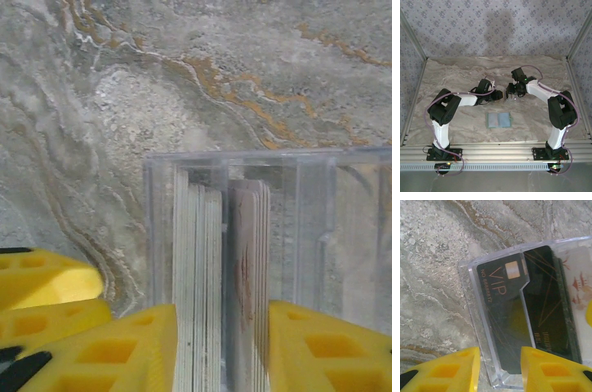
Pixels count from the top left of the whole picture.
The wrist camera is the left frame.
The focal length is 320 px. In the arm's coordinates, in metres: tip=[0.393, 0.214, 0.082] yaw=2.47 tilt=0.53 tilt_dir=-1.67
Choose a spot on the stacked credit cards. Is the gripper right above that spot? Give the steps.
Stacked credit cards: at (199, 270)
Where the gripper would land: (224, 311)
Gap right in the picture ≈ -0.008 m
Gap up in the picture ≈ 0.013 m
Picture right, in the arm's axes = (cos(yaw), sin(yaw)) = (cos(2.47), sin(2.47)) = (-0.783, 0.622)
Picture up, in the arm's axes = (-sin(yaw), cos(yaw)) = (-0.622, -0.783)
Move = gap right · picture right + gap up · picture up = -0.008 · (-0.783, 0.622) + 0.013 · (-0.622, -0.783) = (-0.002, -0.015) m
Goal = tip + move = (0.393, 0.214) + (-0.002, -0.015) = (0.391, 0.199) m
Length of the move = √((-0.002)² + (-0.015)²) = 0.015 m
Lined up (within 0.02 m)? 0.015 < 0.02, so yes
